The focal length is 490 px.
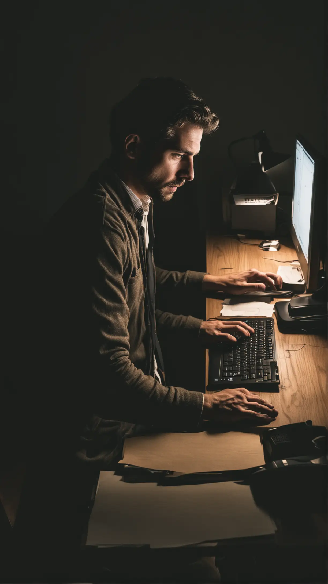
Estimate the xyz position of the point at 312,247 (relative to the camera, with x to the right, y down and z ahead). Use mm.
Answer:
(450, -135, 1489)

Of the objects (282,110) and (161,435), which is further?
(282,110)

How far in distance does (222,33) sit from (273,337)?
176 cm

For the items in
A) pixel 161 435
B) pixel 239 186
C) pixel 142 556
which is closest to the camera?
pixel 142 556

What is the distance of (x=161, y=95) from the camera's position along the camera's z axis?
138 centimetres

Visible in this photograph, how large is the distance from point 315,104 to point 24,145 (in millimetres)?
1641

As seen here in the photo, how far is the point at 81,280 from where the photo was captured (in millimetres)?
1193

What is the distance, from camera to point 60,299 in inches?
49.3

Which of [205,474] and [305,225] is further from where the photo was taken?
[305,225]

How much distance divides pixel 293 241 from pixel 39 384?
1186 mm

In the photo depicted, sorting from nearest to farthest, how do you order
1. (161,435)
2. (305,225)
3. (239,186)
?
1. (161,435)
2. (305,225)
3. (239,186)

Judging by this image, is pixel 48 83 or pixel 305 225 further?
pixel 48 83

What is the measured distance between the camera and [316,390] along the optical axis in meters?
1.28

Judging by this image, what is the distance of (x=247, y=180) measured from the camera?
2387 mm

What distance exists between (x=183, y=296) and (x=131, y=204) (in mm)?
1014

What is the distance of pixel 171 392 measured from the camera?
1229mm

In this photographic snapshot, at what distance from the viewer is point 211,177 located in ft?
9.14

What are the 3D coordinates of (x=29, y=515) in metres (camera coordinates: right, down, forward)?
(-0.34, 0.56, 1.23)

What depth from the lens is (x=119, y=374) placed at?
1.19 meters

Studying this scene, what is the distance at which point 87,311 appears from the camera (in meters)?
1.17

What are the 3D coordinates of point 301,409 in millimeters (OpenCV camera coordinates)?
(339, 292, 1212)

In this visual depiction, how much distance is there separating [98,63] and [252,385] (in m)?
2.13

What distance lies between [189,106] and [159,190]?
0.25 meters
